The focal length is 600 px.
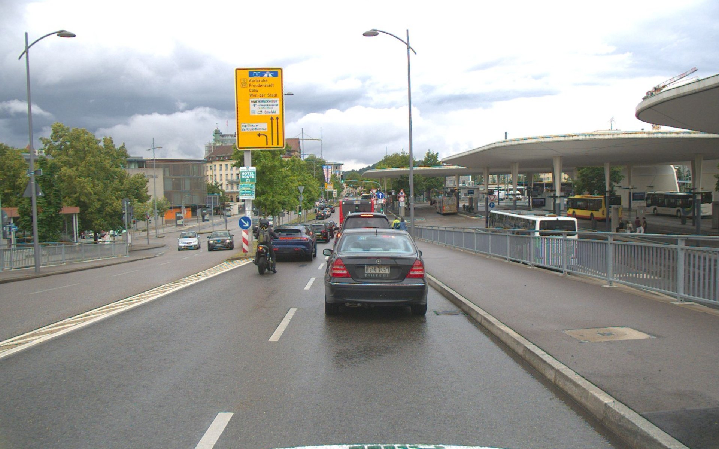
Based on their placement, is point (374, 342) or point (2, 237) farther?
point (2, 237)

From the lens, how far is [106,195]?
56.3 m

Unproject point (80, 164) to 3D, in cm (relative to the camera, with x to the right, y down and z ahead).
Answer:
(-2659, -503, 5650)

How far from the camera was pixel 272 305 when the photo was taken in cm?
1118

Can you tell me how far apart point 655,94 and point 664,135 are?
695 inches

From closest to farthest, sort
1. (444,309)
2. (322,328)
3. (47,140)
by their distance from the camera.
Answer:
(322,328)
(444,309)
(47,140)

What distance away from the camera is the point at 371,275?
30.2 ft

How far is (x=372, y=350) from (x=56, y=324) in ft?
16.4

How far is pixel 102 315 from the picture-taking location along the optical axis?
10.0 meters

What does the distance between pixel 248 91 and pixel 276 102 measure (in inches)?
55.7

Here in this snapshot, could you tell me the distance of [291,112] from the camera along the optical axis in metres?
29.6

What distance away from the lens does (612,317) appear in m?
8.28

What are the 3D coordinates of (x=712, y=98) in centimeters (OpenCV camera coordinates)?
(1025, -346, 1786)

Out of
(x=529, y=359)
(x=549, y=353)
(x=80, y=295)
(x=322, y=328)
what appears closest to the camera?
(x=549, y=353)

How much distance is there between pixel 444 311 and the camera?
408 inches

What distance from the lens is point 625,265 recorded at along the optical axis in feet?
36.6

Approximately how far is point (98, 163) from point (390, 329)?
55381 mm

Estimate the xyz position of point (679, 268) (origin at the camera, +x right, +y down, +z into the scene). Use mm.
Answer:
(4838, 693, 9321)

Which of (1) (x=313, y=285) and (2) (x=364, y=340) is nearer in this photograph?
(2) (x=364, y=340)

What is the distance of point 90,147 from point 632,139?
155 feet

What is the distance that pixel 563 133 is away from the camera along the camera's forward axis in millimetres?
37424

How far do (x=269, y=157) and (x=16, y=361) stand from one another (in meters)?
32.4

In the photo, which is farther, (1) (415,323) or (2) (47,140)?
(2) (47,140)
